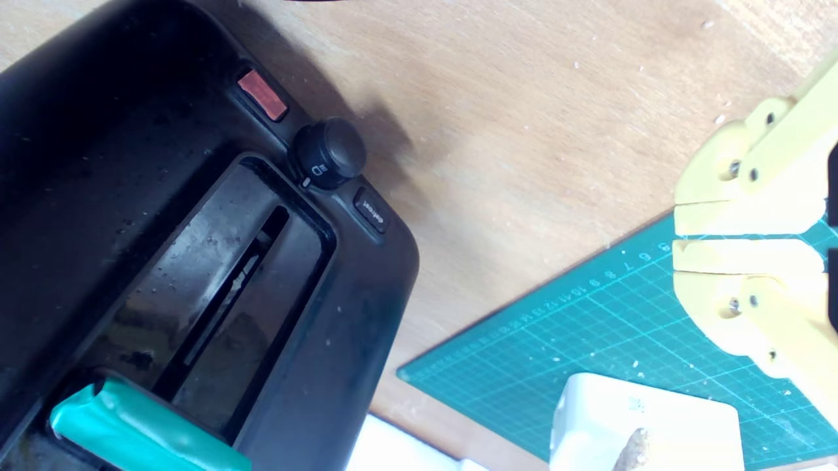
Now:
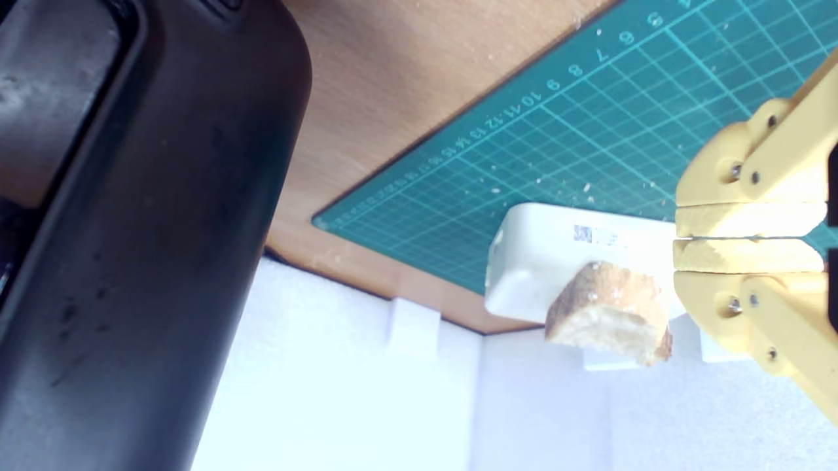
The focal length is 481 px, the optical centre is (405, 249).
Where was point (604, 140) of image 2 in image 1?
[643, 326]
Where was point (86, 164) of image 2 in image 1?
[301, 321]
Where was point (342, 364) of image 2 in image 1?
out of view
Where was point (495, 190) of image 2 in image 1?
[555, 358]
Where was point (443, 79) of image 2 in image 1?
[511, 272]
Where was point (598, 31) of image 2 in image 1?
[623, 251]
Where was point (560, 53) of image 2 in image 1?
[597, 262]
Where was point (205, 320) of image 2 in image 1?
[343, 427]
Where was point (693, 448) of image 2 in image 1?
out of view
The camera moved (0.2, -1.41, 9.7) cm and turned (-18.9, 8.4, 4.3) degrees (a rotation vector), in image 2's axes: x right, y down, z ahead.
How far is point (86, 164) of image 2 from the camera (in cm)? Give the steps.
In image 1: (301, 321)
Lens distortion: small
Corrected for the turn = (301, 321) rotated by (18.9, -8.4, -4.3) degrees = (223, 171)
Disparity in x = 223 - 86 = 137 px
Pixels from centre = 223 - 405 = -182 px
Depth = (focal length * move right - pixels from centre * move ahead) / disparity = (481 * 0.2 - (-182) * 9.7) / 137 = (96.2 - (-1765.4)) / 137 = 1861.6 / 137 = 13.6 cm
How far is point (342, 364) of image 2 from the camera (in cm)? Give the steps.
In image 1: out of view, so can't triangulate
Depth by eye: about 62.3 cm
